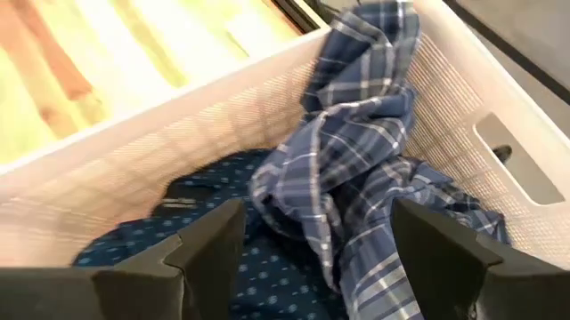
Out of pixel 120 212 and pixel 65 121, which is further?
pixel 65 121

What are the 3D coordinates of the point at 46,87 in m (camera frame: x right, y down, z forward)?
(-0.362, -0.112, 0.430)

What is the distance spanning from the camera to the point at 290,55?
216 millimetres

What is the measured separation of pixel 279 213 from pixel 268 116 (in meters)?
0.105

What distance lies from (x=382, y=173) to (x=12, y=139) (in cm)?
49.7

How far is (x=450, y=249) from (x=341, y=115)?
144 millimetres

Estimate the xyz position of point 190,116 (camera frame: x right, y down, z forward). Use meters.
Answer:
(-0.073, -0.035, 0.216)

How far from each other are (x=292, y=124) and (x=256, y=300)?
173 mm

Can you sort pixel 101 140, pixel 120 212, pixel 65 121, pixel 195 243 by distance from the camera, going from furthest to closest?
1. pixel 65 121
2. pixel 120 212
3. pixel 101 140
4. pixel 195 243

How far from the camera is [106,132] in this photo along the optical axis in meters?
0.188

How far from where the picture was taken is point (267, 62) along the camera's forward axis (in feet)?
0.690

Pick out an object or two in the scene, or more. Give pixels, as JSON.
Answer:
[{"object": "blue plaid shirt", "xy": [374, 169]}]

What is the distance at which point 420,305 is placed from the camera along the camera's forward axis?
86 millimetres

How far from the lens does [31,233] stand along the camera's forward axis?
20.6 cm

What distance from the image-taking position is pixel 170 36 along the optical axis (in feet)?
1.538

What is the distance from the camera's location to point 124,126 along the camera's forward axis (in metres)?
0.192

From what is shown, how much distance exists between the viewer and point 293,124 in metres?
0.298

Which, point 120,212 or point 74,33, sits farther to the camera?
point 74,33
